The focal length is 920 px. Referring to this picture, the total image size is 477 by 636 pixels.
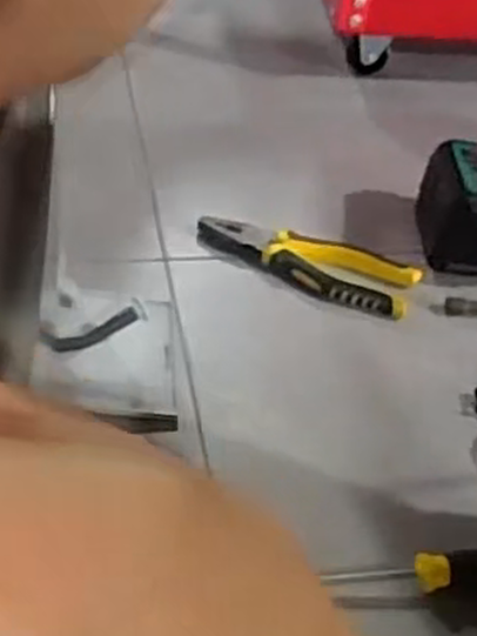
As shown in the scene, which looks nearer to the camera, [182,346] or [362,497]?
[362,497]

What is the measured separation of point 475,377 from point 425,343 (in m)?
0.047

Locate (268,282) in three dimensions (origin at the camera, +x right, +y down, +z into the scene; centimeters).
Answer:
(2.3, -2.7, 75.4)

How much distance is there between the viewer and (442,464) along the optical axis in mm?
647

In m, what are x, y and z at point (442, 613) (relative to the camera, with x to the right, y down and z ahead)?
(0.125, 0.181, 0.558)

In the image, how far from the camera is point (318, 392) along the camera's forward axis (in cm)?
68.4

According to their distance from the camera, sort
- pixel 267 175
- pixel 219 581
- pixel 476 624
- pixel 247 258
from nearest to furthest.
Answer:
pixel 219 581, pixel 476 624, pixel 247 258, pixel 267 175

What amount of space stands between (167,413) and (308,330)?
0.467 ft

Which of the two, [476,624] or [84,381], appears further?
[84,381]

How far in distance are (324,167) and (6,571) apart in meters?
0.834

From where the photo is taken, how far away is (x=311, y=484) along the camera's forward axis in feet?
2.026

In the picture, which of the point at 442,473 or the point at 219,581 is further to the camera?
the point at 442,473

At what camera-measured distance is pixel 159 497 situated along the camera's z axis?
0.408 ft

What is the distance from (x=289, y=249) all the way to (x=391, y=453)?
7.91 inches

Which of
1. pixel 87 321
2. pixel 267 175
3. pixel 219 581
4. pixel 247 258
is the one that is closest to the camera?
pixel 219 581

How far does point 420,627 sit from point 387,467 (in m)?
0.123

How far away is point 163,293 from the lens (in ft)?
2.392

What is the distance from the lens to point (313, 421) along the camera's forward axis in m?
0.661

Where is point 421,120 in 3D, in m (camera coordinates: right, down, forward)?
(0.179, -0.192, 0.962)

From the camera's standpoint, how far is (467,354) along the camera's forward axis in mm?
734

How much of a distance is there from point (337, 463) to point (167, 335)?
16.4 cm

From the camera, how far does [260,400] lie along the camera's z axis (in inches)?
26.08

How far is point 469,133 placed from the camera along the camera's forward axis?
962 mm
